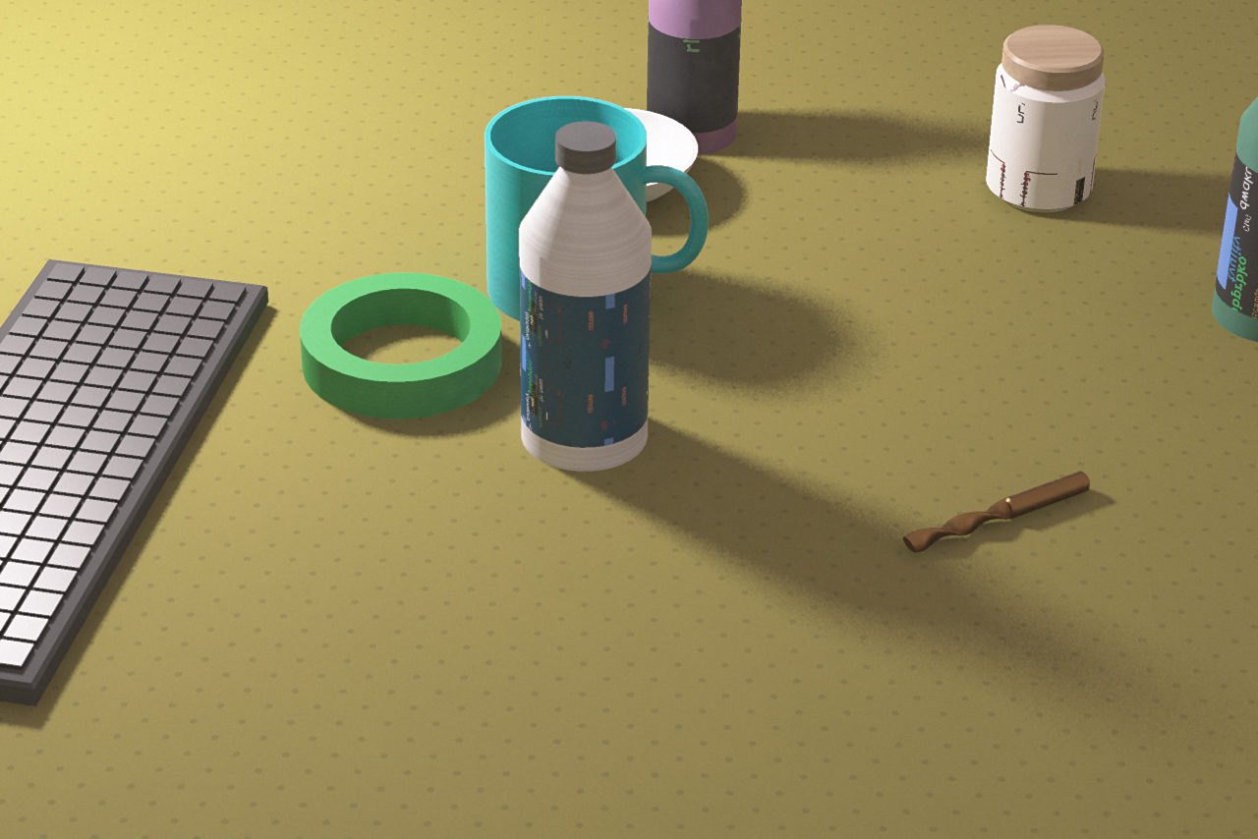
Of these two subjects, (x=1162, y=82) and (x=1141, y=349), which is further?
(x=1162, y=82)

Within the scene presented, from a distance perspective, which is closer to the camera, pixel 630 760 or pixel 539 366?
pixel 630 760

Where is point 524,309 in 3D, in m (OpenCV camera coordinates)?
(-0.053, -0.056, 1.471)

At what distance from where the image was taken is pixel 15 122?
180.0cm

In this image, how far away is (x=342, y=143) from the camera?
1.783 meters

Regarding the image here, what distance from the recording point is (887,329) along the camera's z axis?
5.309 ft

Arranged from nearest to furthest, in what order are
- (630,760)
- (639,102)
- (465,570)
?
(630,760)
(465,570)
(639,102)

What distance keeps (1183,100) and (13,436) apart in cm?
78.7

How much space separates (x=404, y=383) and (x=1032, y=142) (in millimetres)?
418

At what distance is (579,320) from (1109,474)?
0.957 feet

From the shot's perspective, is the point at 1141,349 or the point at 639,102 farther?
the point at 639,102

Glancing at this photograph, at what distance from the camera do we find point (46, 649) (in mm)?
1356

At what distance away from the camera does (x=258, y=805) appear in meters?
1.291

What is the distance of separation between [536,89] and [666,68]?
0.125 metres

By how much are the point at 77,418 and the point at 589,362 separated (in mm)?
272

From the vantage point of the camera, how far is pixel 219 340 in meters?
1.575

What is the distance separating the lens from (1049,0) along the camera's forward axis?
1.958m

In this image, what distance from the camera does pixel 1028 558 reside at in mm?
1447

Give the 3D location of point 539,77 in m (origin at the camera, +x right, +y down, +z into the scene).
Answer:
(-0.058, -0.220, 1.858)

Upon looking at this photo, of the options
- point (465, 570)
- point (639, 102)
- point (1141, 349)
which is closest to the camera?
point (465, 570)

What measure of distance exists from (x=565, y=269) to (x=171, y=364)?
0.247 metres

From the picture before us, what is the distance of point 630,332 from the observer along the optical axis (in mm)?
1465

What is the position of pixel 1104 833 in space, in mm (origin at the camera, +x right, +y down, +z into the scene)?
(211, 184, 1283)
